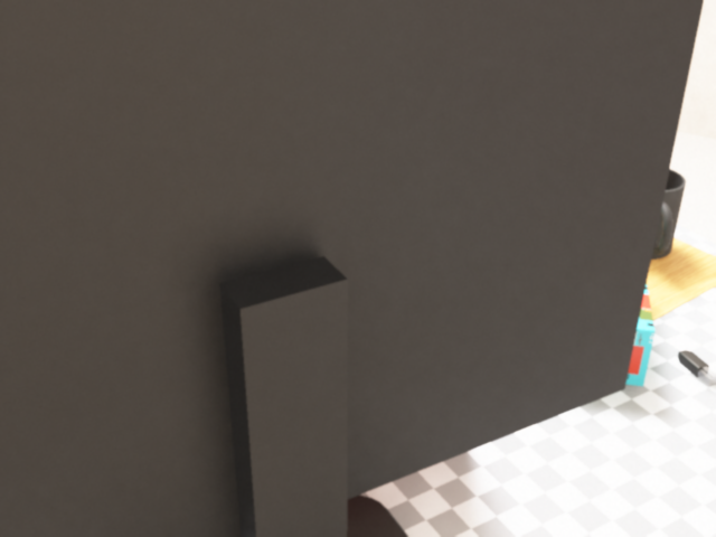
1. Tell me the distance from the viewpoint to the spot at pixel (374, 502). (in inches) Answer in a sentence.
By my estimate, the spot at pixel (374, 502) is 26.1 inches from the camera.
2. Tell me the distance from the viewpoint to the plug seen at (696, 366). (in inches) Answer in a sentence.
By my estimate, the plug seen at (696, 366) is 32.0 inches from the camera.
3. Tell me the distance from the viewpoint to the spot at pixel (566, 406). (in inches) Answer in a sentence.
By my estimate, the spot at pixel (566, 406) is 23.8 inches from the camera.
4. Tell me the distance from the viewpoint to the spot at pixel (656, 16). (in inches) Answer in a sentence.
By my estimate, the spot at pixel (656, 16) is 18.9 inches from the camera.
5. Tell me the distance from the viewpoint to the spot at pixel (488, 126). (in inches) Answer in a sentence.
By my estimate, the spot at pixel (488, 126) is 18.0 inches from the camera.
